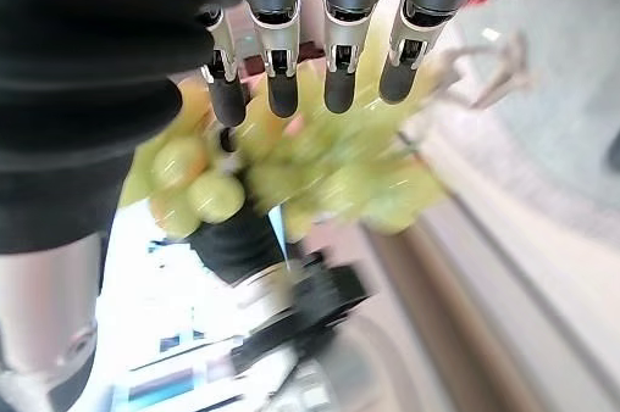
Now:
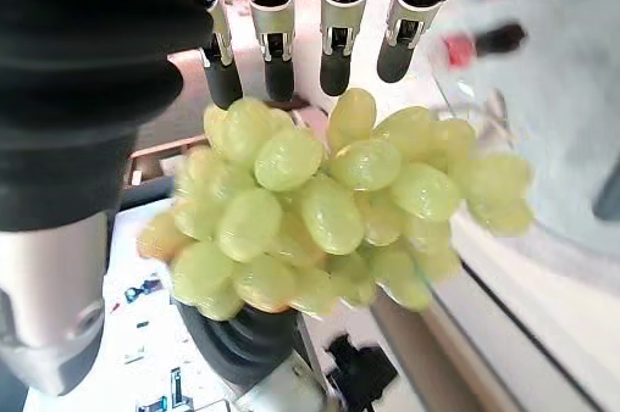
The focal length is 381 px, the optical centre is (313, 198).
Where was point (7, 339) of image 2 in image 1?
on the gripper
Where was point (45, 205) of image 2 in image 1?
on the gripper
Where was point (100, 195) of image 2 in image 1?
on the gripper
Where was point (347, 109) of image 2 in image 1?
moved
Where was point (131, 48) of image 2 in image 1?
on the gripper
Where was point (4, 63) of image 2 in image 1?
on the gripper
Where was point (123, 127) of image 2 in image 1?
on the gripper
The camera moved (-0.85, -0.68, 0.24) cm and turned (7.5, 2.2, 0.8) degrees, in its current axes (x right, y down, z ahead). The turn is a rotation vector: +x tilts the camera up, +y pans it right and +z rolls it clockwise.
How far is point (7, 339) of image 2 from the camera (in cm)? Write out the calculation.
Same point in image 1: it moves with the camera, so can't triangulate
Estimated depth ≈ 9.6 cm
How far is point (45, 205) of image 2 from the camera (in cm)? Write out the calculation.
Same point in image 1: it moves with the camera, so can't triangulate
Estimated depth ≈ 6.7 cm
